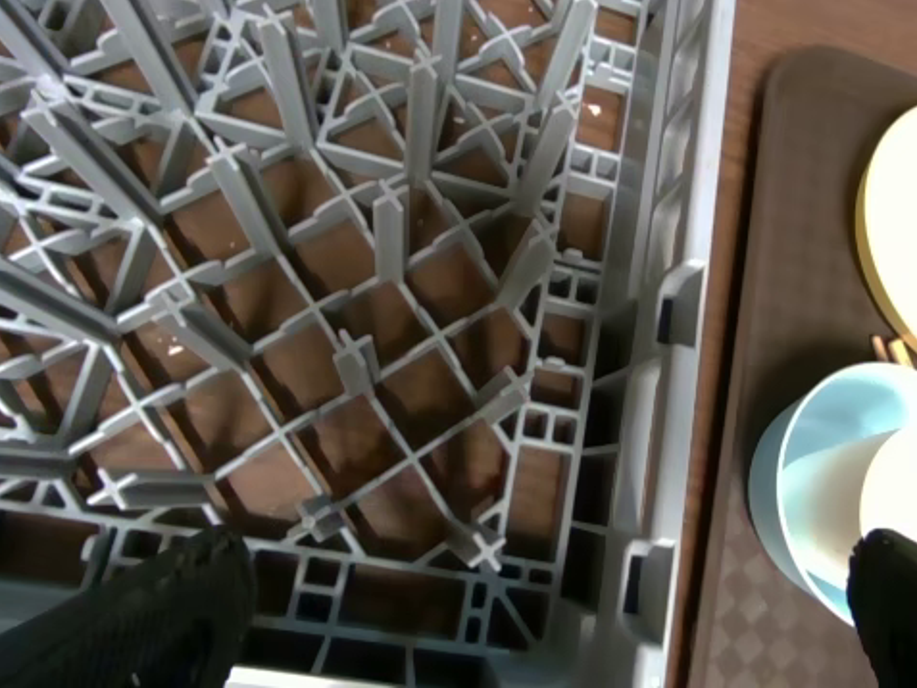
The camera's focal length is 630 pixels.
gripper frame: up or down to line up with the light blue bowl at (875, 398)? down
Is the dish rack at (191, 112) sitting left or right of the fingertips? left
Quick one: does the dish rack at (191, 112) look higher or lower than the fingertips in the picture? higher
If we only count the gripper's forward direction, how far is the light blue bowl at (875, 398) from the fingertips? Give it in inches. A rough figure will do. 7
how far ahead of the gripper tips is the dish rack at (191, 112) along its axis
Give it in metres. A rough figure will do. 0.22
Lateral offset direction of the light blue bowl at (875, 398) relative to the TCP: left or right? right
